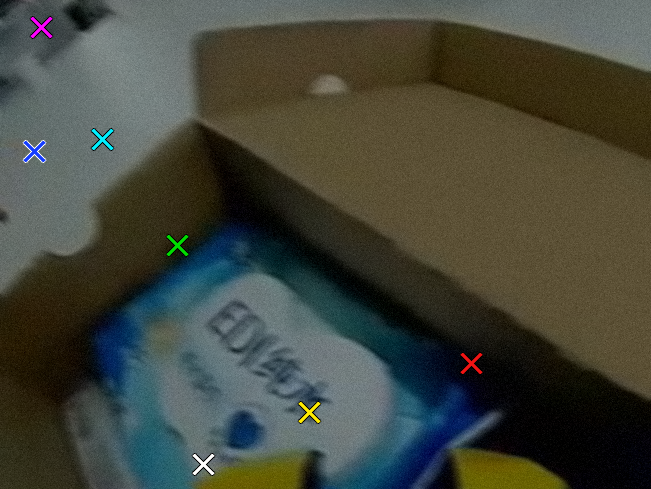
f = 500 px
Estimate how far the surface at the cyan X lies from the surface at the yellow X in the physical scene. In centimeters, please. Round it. 48
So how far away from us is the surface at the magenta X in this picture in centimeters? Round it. 169
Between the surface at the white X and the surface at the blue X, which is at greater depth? surface at the blue X
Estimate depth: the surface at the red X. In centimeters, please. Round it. 12
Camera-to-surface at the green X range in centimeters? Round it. 23
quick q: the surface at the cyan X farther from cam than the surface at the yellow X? Yes
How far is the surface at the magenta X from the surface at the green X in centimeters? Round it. 206
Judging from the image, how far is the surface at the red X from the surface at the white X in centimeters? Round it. 10
